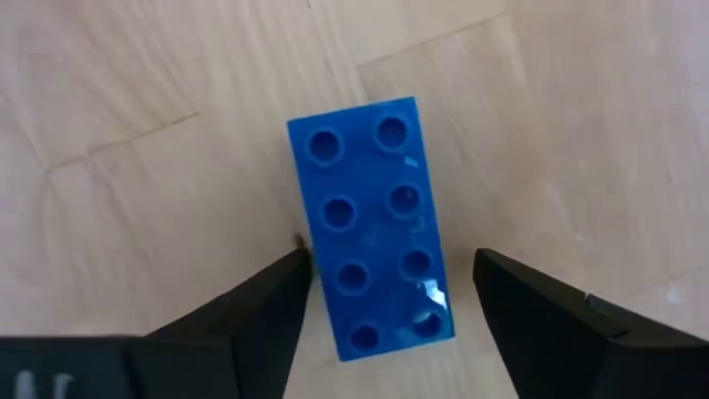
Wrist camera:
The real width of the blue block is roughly 1.1 in.
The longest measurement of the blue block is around 2.3 in.
